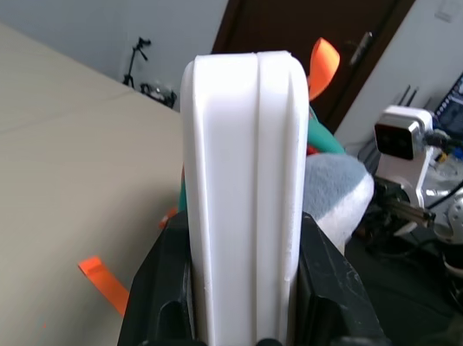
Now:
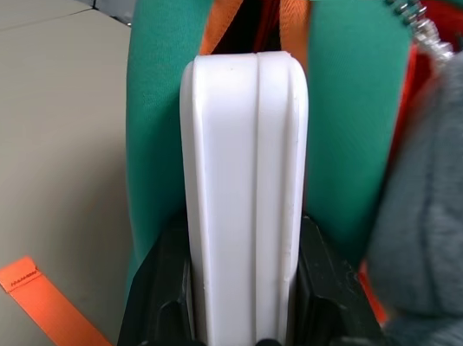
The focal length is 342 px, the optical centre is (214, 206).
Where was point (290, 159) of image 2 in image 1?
moved
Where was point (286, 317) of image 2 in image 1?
moved
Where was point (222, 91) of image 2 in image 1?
moved
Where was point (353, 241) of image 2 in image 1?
hidden
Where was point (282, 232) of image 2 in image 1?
moved
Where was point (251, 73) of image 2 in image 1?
moved
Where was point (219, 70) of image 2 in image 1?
moved
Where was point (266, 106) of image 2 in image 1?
moved
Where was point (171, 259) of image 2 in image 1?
on the gripper
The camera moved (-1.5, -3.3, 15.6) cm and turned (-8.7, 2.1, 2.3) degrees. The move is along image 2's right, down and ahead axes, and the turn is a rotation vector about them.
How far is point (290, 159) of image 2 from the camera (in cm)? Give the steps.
Same point in image 1: it moved, so can't triangulate
Estimated depth ≈ 7.7 cm
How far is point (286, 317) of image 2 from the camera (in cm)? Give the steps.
Same point in image 1: it moved, so can't triangulate
Estimated depth ≈ 9.0 cm
